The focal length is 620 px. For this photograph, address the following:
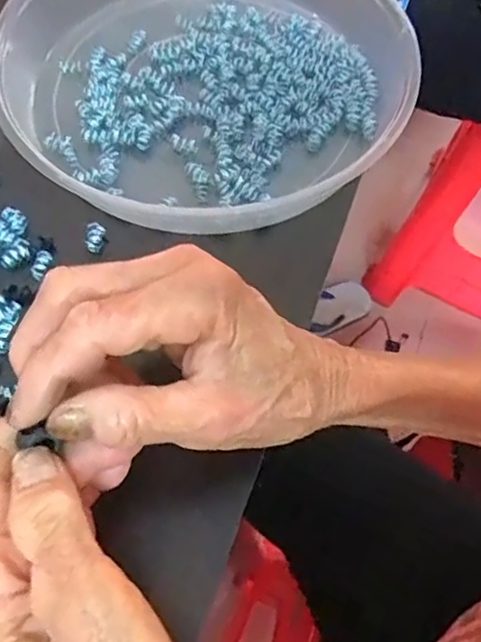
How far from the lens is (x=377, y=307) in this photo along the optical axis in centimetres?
118.6

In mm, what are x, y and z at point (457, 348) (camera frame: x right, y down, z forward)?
(392, 49, 1135)

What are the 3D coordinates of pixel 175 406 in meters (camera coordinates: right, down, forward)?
(-0.023, 0.029, 0.216)

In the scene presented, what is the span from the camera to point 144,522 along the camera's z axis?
13.60 inches

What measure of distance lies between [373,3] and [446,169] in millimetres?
560

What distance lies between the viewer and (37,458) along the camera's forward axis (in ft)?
0.687

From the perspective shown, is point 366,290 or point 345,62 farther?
point 366,290

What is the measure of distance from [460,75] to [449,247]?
1.187ft

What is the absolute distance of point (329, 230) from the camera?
0.340 metres

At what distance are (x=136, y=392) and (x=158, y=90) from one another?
0.227 meters

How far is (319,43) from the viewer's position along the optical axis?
391 mm

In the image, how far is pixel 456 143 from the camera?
851mm

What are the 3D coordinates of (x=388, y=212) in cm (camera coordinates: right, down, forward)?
(29.1, -21.4, 123.1)

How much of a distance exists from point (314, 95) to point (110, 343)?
234 millimetres

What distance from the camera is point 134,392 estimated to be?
0.703 ft

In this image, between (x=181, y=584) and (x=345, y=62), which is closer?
(x=181, y=584)

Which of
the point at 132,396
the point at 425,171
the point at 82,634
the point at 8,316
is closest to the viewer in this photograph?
the point at 82,634

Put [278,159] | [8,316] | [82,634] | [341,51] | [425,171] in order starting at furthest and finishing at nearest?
[425,171]
[341,51]
[278,159]
[8,316]
[82,634]

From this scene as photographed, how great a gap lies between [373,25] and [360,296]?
32.98 inches

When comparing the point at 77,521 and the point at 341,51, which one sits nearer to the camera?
the point at 77,521

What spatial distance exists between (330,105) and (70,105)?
0.498ft

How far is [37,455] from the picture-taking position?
0.210 meters

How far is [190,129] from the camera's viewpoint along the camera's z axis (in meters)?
0.357
